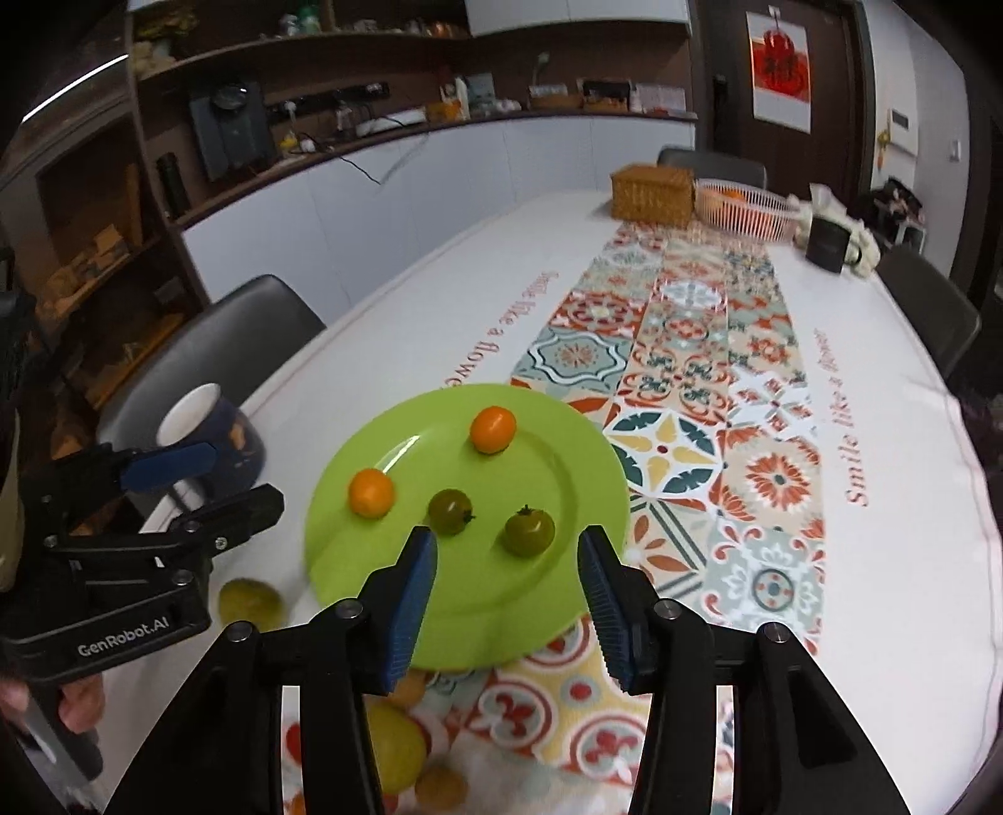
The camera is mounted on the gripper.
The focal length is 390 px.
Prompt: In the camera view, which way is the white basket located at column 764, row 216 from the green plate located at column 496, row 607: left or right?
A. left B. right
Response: B.

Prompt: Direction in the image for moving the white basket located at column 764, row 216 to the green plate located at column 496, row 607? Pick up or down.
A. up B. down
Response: B.

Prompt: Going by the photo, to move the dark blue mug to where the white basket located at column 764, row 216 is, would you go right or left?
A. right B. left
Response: A.

